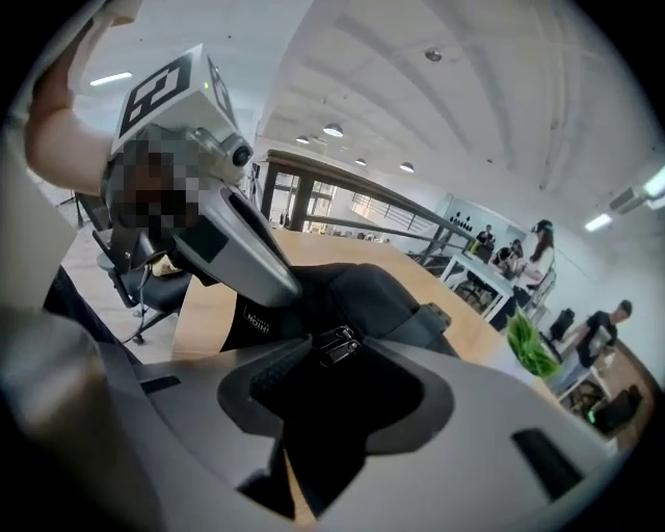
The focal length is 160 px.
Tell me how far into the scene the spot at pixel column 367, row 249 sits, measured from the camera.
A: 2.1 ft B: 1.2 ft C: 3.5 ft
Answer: A
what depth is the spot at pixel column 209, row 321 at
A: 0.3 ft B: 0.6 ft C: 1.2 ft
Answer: B
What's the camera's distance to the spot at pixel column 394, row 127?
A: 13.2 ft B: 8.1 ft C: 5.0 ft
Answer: A
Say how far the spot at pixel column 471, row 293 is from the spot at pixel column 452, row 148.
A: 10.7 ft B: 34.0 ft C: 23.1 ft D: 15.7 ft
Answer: D
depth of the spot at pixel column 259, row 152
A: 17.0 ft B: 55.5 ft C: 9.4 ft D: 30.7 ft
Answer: A
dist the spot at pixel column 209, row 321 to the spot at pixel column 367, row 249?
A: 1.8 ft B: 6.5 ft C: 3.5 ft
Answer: A
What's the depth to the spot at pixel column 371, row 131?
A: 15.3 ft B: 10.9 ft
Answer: A
